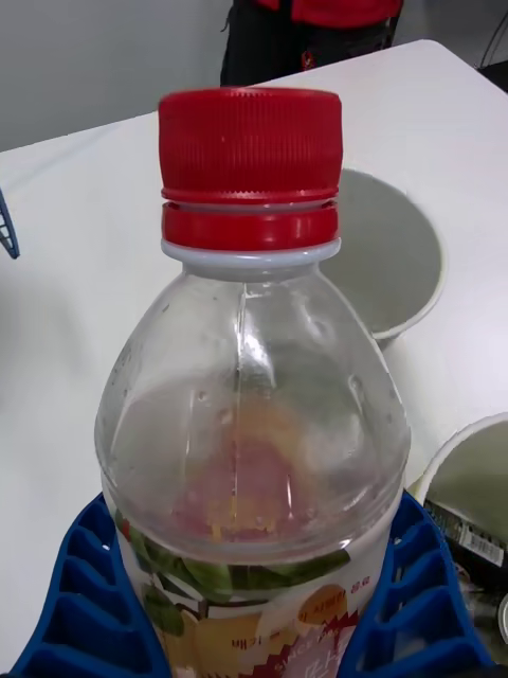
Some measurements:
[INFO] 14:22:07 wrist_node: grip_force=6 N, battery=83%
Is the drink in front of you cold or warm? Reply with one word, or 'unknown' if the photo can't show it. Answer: Unknown
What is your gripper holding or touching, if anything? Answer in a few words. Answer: A clear plastic bottle
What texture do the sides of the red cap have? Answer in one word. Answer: Ridged
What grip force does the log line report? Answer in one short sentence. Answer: The log line reports a grip force of 6 N.
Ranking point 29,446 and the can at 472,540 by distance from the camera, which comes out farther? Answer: point 29,446
